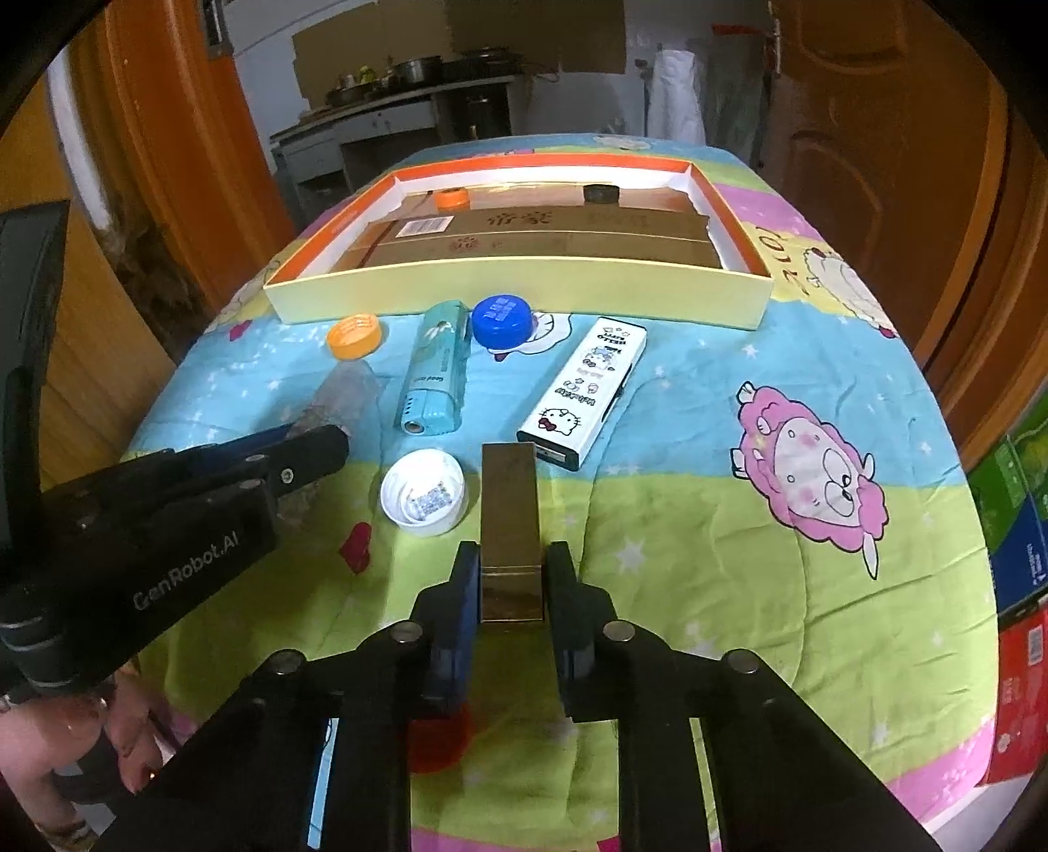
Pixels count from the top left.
The real width of the gold bar is roughly 1.8 cm.
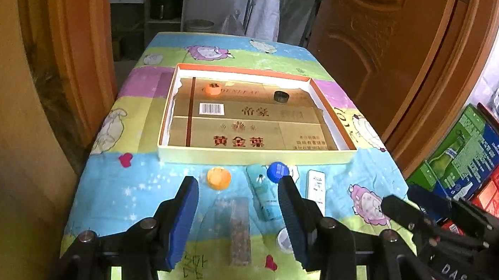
The real width of the orange disc at (217, 177) is roughly 3.1 cm.
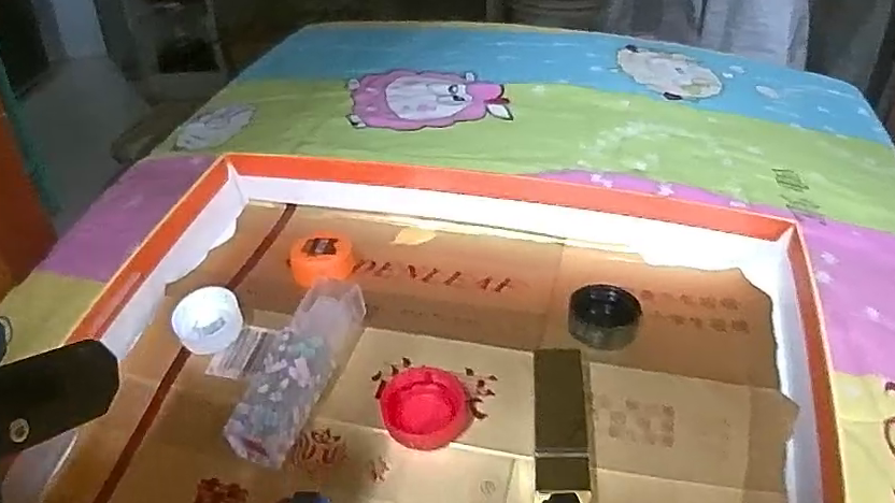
The real width of the red cap is roughly 3.3 cm.
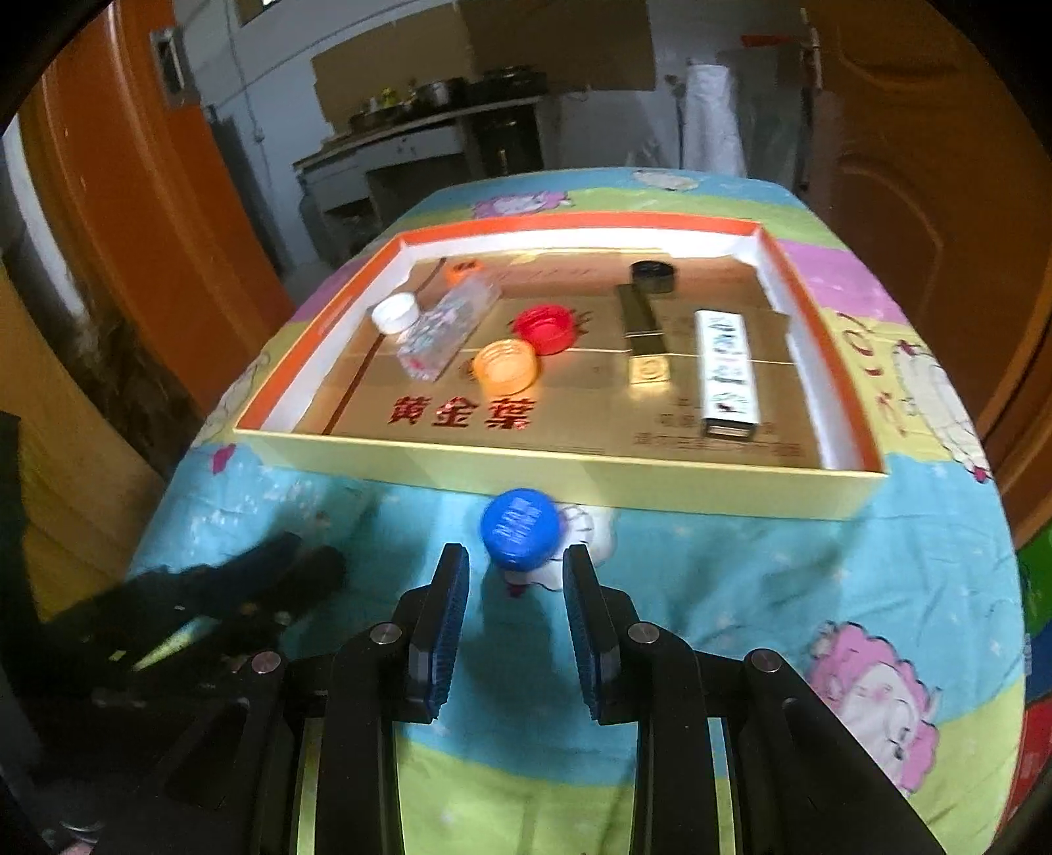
The real width of the blue cap is roughly 2.9 cm.
